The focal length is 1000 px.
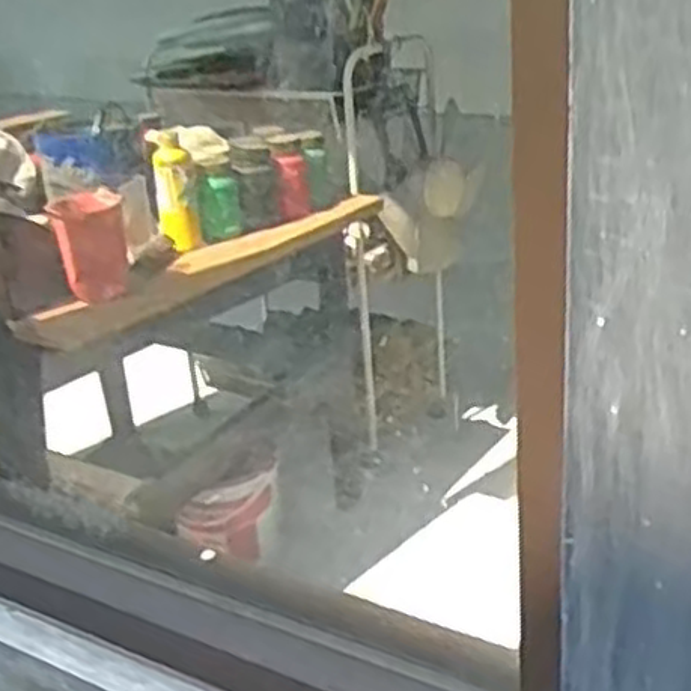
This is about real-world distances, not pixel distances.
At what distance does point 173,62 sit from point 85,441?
2.514 ft

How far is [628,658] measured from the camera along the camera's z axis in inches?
18.87

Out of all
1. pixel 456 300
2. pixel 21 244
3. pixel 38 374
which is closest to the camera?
pixel 21 244

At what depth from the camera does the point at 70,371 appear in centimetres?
131.6

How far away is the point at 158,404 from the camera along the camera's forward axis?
218.4 cm

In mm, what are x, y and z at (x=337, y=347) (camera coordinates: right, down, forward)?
(-13, 3, 1854)

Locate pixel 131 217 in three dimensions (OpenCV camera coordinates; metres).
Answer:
(-0.272, -0.162, 1.307)

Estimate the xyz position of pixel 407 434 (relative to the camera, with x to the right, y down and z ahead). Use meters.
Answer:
(0.125, 0.180, 2.014)

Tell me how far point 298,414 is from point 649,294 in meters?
1.490

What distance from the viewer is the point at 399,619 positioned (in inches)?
29.38

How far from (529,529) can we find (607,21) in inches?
10.58

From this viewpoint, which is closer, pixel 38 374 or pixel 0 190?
pixel 38 374

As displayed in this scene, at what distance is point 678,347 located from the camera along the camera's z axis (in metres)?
0.405

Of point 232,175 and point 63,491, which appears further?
point 232,175

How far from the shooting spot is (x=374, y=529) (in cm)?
191.7

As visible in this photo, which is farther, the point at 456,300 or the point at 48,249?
the point at 456,300

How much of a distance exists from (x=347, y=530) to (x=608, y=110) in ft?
5.105

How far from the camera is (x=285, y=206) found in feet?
5.152

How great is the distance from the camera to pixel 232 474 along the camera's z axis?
1.590 meters

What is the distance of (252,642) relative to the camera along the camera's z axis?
0.776 metres

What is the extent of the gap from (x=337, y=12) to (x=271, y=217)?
16.45 inches

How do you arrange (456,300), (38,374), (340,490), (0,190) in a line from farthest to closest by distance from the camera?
1. (456,300)
2. (340,490)
3. (0,190)
4. (38,374)

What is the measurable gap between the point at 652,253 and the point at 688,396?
2.47 inches
